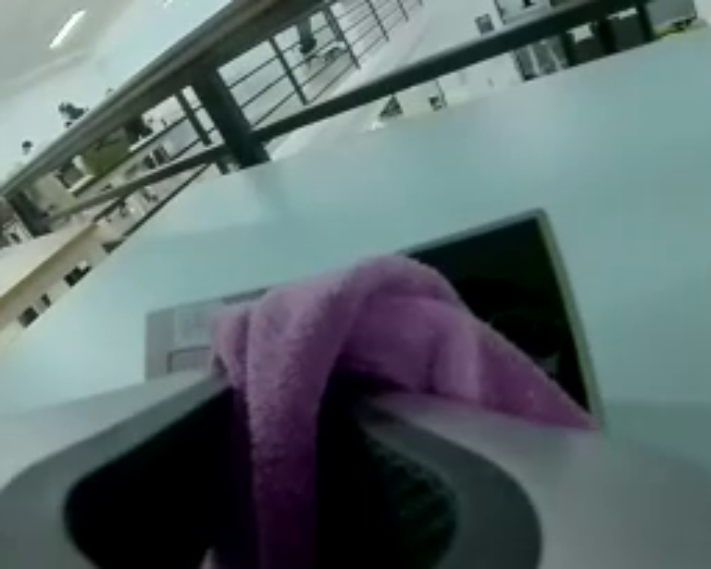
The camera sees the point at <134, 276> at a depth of 515 millimetres.
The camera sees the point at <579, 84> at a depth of 368 millimetres.
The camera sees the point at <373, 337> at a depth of 101 millimetres.
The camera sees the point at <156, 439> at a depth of 76 millimetres.
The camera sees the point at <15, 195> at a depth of 1446 millimetres.
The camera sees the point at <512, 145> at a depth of 351 millimetres.
